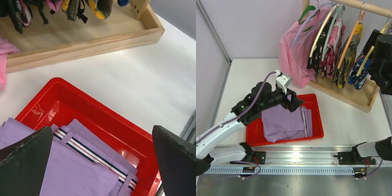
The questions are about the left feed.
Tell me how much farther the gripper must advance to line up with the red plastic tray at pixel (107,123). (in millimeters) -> 154
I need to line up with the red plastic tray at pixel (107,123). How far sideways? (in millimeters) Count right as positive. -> 14
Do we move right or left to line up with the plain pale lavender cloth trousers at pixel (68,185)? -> left
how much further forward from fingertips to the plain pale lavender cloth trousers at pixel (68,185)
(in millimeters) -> 25
